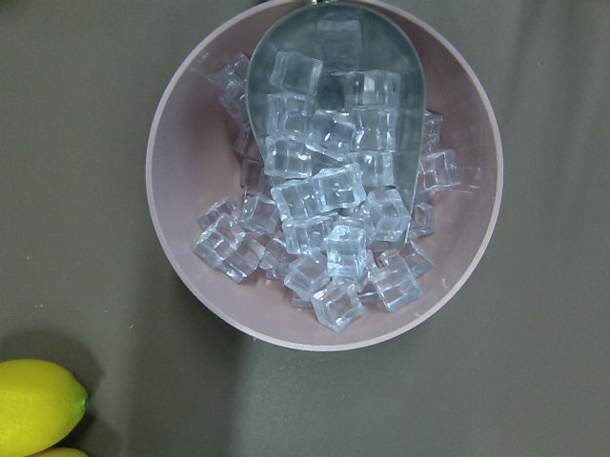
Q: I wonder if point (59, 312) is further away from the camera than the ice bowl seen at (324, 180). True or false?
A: True.
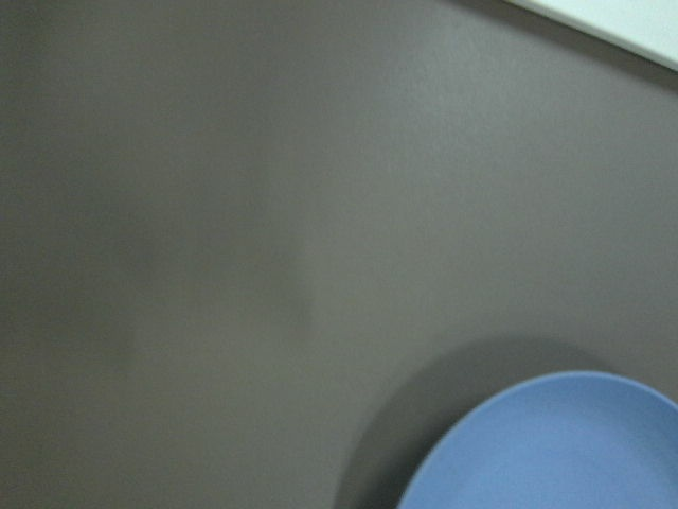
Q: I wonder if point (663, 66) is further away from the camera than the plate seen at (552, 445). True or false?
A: True.
